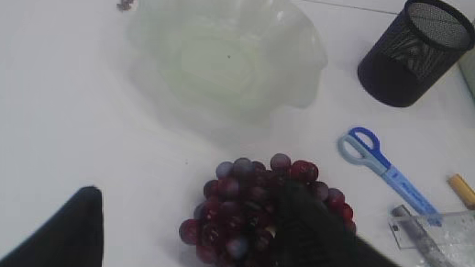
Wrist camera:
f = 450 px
**What's the fingertip-to-target distance if the target is the blue scissors at (371, 157) (millimetres)? Just the number.**
400

